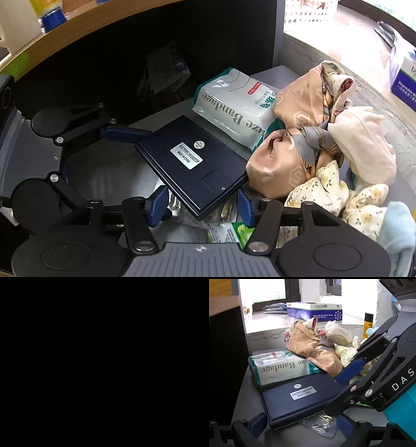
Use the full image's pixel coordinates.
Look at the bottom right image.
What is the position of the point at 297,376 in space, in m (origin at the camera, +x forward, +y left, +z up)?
(0.216, 0.024, -0.021)

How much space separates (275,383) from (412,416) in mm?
189

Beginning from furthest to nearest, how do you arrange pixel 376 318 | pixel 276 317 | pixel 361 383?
pixel 276 317, pixel 376 318, pixel 361 383

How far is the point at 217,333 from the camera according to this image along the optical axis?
25.1 centimetres

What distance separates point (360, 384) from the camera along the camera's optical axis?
0.111m

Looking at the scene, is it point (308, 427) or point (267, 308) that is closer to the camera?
point (308, 427)

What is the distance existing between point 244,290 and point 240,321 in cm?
17.3

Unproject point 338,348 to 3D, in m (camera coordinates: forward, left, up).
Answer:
(0.252, -0.048, 0.027)

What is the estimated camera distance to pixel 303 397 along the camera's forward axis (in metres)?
0.160

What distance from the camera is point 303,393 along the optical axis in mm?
167

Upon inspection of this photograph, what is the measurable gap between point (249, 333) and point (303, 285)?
917 millimetres

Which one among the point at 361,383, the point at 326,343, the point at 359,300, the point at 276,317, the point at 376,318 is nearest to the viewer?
the point at 361,383

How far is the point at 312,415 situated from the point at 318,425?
17mm

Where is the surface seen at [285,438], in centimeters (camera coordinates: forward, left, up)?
(13.6, 2.9, -8.5)

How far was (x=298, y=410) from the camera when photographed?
0.470ft

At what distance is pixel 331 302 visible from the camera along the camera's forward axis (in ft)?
2.665

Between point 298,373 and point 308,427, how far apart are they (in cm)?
9.2

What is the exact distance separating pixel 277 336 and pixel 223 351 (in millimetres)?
155

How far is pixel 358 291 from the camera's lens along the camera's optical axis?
48.8 cm

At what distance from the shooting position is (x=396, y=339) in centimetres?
11.2

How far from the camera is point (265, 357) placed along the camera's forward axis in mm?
229

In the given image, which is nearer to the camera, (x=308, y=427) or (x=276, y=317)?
(x=308, y=427)

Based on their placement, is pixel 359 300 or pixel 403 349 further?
pixel 359 300
